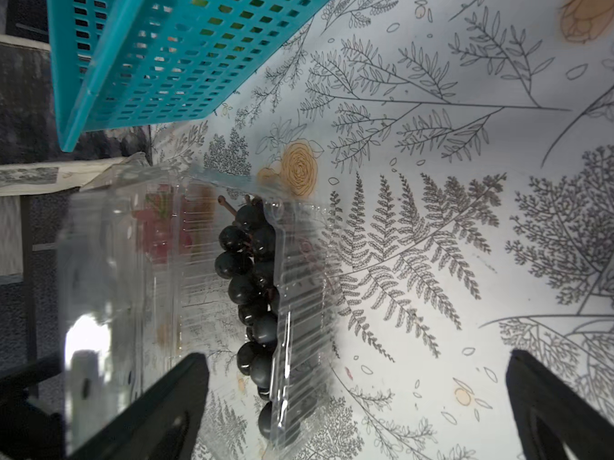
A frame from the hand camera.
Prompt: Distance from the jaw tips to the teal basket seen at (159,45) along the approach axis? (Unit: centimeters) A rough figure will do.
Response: 13 cm or so.

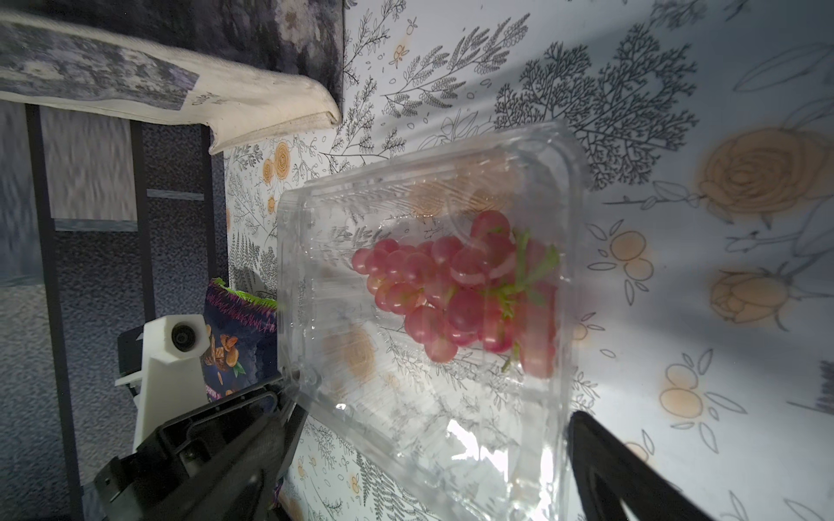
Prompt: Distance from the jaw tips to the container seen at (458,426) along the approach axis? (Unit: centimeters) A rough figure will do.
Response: 6 cm or so.

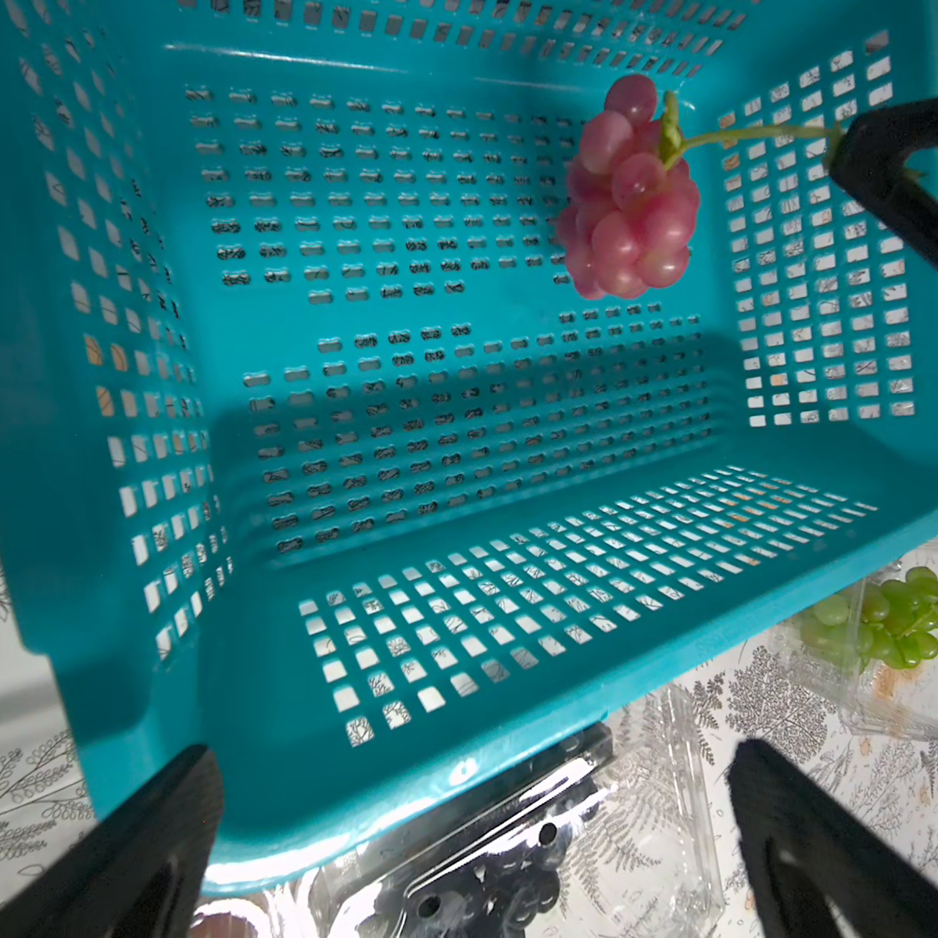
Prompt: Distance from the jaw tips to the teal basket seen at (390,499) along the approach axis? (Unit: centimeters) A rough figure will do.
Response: 14 cm or so.

